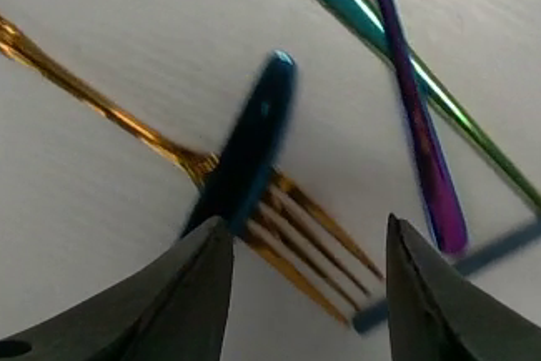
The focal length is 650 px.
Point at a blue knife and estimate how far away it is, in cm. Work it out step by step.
Position in the image: (247, 143)
Edge pixels: (226, 141), (272, 165)
Size in pixels = sqrt((272 - 226)**2 + (165 - 141)**2) = 52 px
True size ~ 1.7 cm
Depth = focal length * true size / size in pixels = 650 * 1.7 / 52 = 21.2 cm
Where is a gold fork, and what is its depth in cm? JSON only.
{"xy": [52, 77], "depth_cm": 20.9}
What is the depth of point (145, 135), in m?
0.213
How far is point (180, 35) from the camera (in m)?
0.207
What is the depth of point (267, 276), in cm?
22.3
